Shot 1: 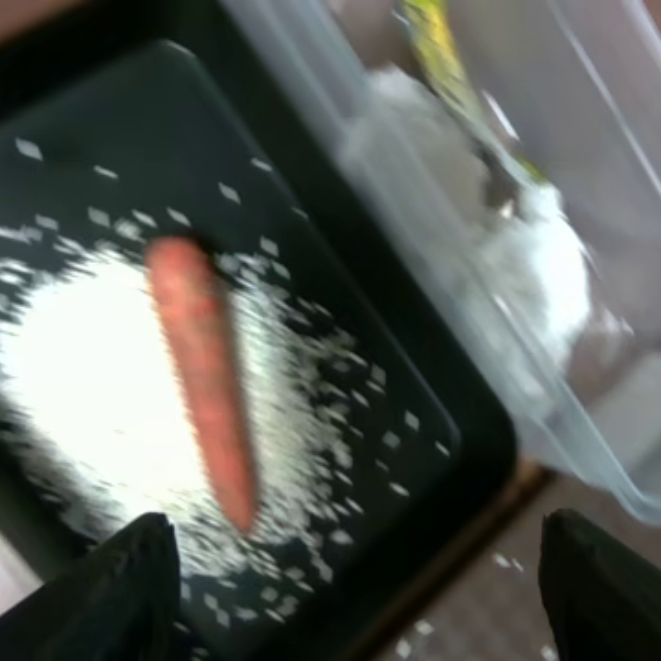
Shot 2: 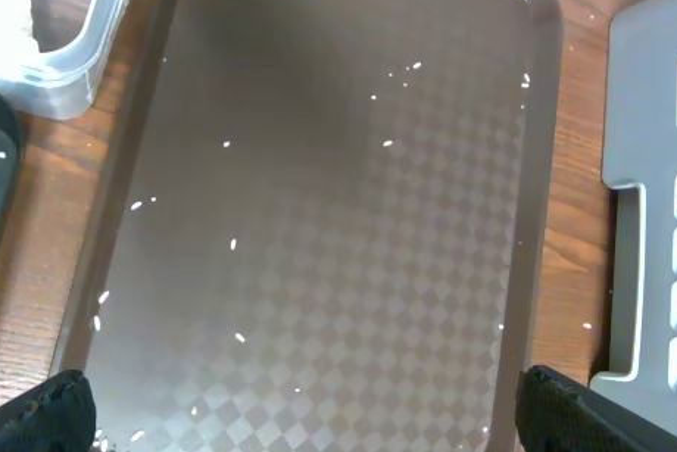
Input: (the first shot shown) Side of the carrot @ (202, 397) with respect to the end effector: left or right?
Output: left
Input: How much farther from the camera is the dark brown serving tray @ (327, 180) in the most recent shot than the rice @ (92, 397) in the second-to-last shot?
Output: 5.7 cm
